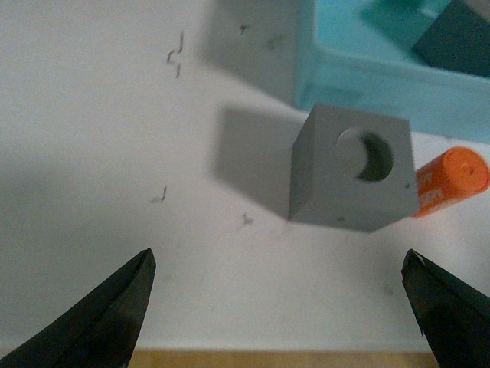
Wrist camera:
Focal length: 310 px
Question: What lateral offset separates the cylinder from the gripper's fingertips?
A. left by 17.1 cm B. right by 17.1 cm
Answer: B

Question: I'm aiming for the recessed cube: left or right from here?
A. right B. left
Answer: A

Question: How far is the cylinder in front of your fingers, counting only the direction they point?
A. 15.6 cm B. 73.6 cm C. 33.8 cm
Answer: A

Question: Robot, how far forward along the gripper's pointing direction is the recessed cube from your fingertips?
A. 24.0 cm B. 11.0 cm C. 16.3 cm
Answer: C

